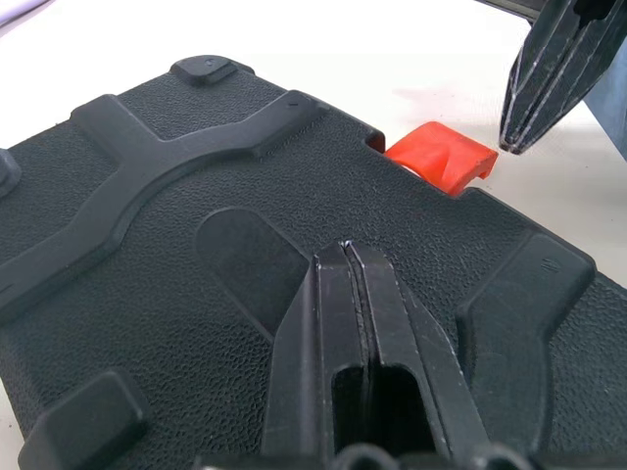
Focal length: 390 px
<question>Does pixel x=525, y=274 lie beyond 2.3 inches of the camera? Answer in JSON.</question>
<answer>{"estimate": true}</answer>
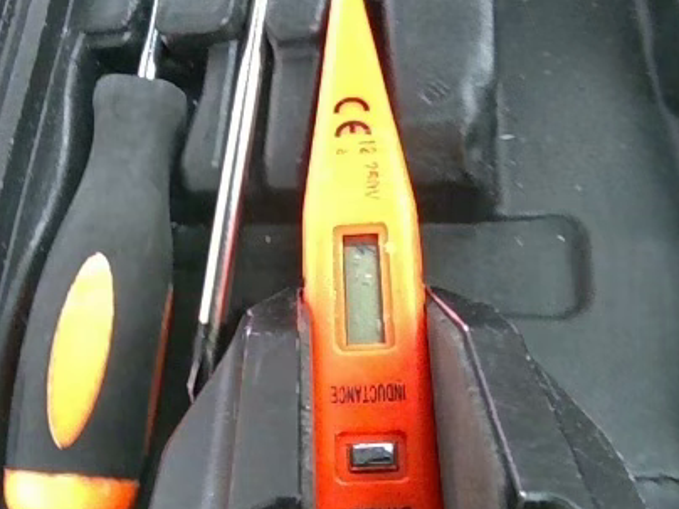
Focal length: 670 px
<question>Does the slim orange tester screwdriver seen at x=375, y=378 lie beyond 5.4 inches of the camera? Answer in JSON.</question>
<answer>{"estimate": false}</answer>
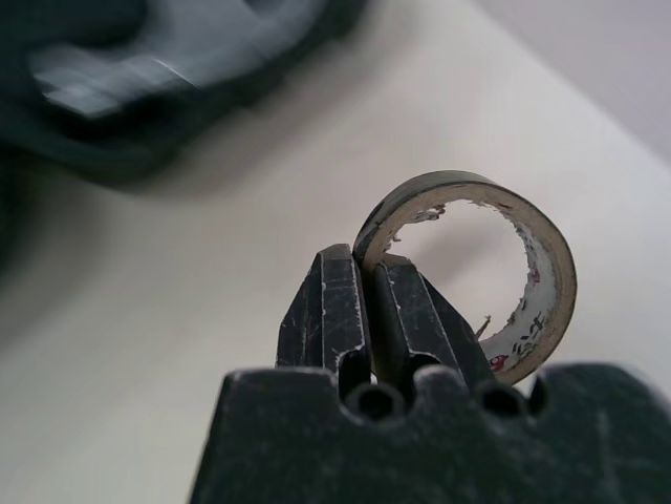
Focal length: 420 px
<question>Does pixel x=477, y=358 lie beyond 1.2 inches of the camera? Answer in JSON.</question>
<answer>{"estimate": true}</answer>
